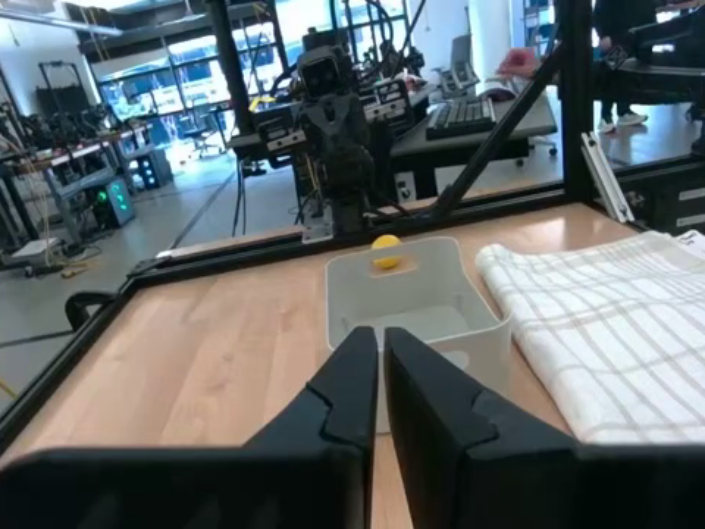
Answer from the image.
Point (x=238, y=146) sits 119.3 cm from the camera.
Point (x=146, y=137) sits 487.8 cm from the camera.
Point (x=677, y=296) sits 43.3 cm from the camera.
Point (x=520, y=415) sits 6.6 cm from the camera.
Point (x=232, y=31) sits 107.6 cm from the camera.
